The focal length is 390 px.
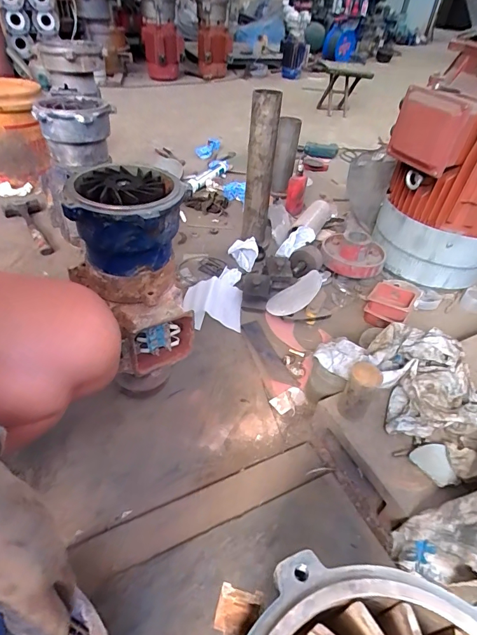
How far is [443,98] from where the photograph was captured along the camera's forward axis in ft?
2.695

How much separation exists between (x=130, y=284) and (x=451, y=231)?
33.93 inches

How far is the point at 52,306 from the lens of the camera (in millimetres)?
423

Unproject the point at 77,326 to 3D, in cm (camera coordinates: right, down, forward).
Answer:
(-17.8, 1.0, 42.9)

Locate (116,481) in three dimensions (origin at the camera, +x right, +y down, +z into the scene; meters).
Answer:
(-0.214, 0.287, 0.675)

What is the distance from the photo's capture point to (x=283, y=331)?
99.2 cm

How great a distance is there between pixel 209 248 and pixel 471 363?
2.634ft

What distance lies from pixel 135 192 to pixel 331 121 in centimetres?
230.8

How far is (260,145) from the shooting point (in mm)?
1046

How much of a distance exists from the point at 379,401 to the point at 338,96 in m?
2.337

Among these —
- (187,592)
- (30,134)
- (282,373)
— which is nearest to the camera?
(187,592)

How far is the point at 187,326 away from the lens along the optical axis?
0.631m

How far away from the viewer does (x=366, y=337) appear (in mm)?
861

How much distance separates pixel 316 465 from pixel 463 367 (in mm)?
362

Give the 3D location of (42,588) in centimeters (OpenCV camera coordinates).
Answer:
(-13.5, 18.7, 26.6)

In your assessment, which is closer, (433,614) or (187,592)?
(433,614)

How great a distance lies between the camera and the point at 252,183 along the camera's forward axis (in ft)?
3.647

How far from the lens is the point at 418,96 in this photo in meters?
0.834

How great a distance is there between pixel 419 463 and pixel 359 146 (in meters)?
1.834

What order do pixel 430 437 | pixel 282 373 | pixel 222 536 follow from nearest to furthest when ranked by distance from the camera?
pixel 222 536
pixel 430 437
pixel 282 373

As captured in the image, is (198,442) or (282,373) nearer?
(198,442)

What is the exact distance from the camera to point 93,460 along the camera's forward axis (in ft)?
2.305

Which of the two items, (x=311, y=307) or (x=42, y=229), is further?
(x=42, y=229)
